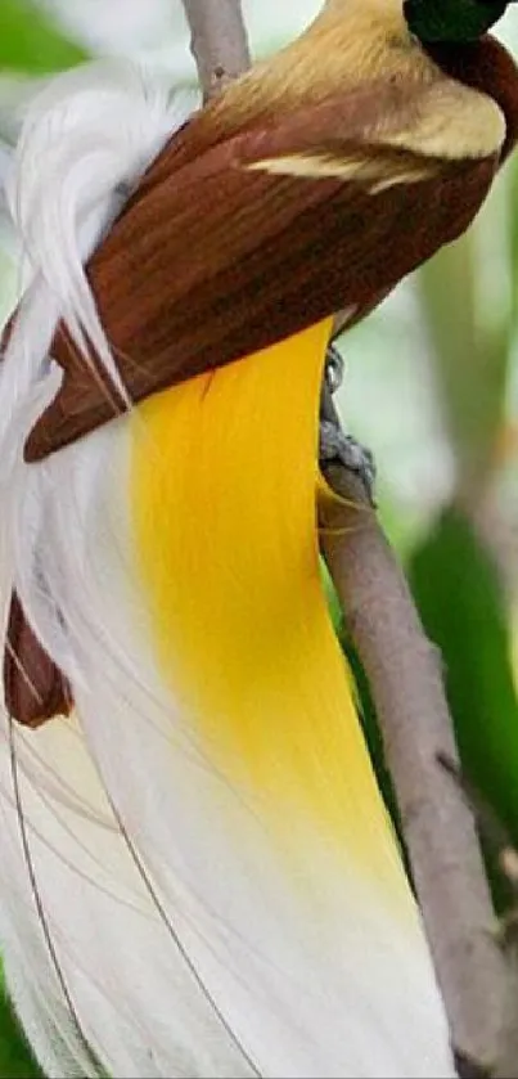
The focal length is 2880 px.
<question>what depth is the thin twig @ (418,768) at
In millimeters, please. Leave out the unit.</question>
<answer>895</answer>
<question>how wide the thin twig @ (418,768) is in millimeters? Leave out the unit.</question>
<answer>20</answer>
